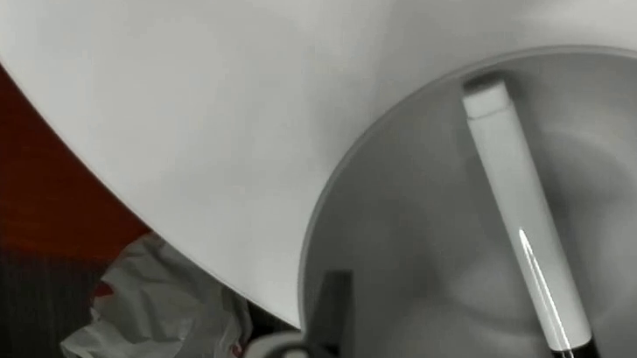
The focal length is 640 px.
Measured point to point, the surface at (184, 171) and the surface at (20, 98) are 91 cm apart.
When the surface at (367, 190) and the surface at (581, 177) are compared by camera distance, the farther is the surface at (581, 177).
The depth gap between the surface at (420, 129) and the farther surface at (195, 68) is 4 cm.
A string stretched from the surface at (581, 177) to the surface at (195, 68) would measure 16 cm.
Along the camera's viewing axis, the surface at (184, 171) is 28 cm out.
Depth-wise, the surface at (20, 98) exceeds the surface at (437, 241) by 82 cm.
